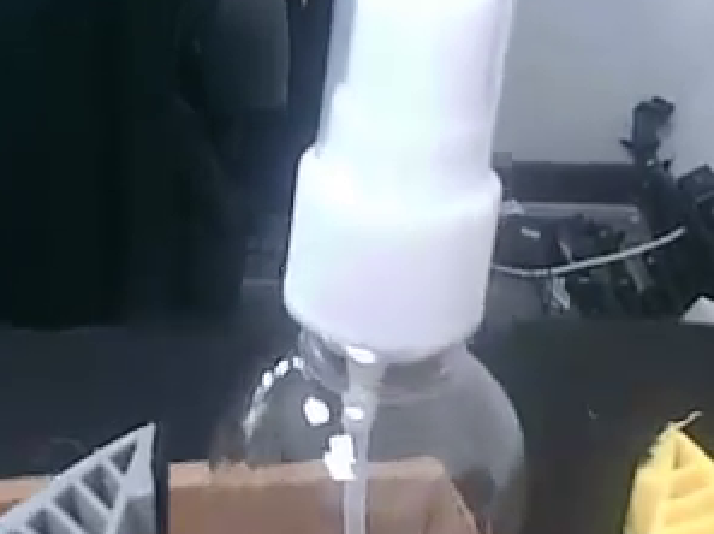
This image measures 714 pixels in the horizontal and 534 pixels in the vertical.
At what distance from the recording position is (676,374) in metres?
0.332

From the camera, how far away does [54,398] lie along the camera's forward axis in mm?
291

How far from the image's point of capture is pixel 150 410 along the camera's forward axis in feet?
0.953

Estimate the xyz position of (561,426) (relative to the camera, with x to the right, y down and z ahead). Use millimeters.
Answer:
(56, 44, 306)

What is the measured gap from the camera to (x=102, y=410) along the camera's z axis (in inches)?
11.35

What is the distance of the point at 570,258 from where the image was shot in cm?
158.7

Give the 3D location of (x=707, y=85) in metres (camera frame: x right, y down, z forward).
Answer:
(0.493, -0.255, 1.585)

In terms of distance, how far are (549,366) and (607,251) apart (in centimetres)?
130.5

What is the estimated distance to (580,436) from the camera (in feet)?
0.997

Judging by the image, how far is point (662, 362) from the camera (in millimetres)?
337

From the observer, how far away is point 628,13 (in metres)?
1.656

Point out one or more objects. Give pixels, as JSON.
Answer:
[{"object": "capped bottle", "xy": [381, 309]}]
